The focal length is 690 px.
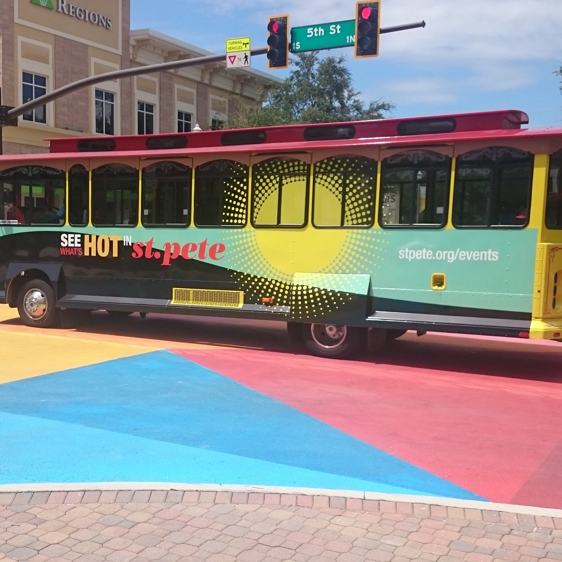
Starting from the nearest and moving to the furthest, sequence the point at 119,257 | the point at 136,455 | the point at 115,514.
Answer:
the point at 115,514
the point at 136,455
the point at 119,257

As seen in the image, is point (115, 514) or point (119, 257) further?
point (119, 257)

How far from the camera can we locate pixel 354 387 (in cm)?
840

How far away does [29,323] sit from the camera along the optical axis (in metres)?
12.9

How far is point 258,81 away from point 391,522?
133 ft

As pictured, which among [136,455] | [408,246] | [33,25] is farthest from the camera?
[33,25]

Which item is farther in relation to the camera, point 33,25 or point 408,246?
point 33,25

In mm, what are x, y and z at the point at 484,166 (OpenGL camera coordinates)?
(2616, 1466, -8906)

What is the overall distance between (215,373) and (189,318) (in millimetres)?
5717

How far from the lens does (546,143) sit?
8492mm

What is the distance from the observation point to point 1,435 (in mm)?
6172

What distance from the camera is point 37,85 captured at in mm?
29078

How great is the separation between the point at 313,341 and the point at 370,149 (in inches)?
116

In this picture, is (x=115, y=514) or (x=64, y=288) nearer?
(x=115, y=514)

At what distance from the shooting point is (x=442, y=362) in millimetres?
10109

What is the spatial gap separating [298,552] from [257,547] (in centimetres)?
25

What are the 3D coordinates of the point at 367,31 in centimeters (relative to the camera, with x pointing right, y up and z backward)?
(177, 508, -1412)

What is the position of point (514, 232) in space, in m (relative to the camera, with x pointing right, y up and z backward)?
(2.95, 0.62, -8.76)

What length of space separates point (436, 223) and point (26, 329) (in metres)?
7.70

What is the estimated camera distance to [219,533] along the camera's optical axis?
4.19 meters

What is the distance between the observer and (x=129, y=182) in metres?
11.5

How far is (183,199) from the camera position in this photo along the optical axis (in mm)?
11125

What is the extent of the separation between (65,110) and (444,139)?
25104 millimetres
